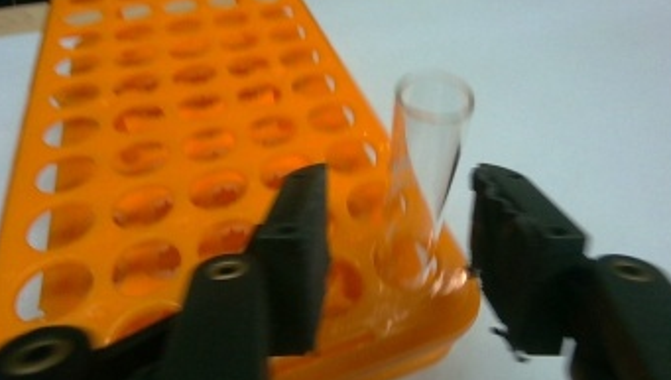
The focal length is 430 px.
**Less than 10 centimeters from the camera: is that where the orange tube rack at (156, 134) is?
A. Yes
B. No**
B

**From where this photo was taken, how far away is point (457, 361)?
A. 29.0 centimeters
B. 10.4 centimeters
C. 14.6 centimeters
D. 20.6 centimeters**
C

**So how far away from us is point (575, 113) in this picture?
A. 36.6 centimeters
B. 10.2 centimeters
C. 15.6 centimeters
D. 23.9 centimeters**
D

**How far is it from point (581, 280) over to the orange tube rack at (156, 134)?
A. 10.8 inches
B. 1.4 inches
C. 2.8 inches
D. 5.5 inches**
D

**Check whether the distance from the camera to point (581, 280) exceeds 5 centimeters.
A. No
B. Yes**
B

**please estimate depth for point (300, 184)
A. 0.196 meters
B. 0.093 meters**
B

